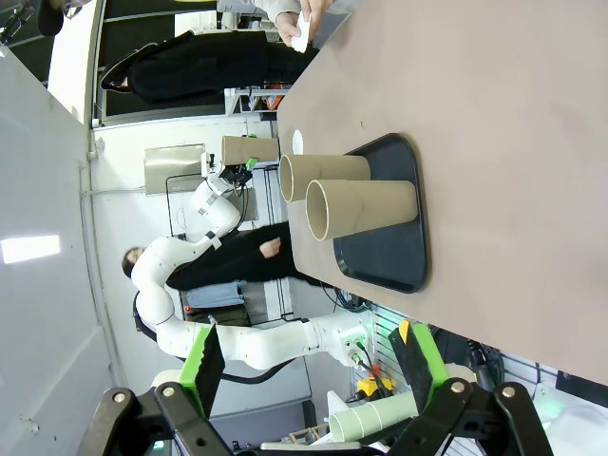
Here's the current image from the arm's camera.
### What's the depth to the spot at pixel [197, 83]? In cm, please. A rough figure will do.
Close to 219 centimeters.

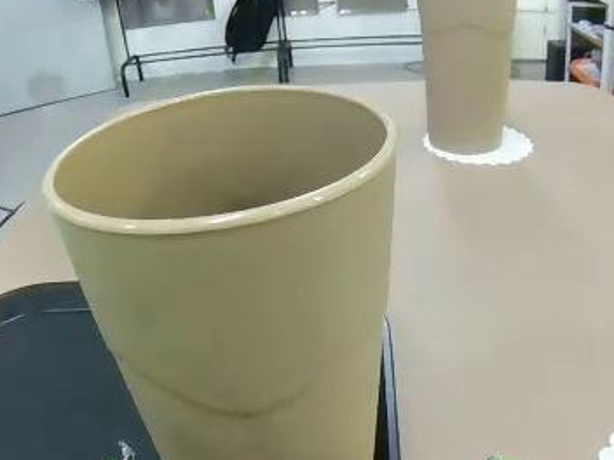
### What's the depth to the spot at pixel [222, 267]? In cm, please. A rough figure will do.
Close to 12 centimeters.

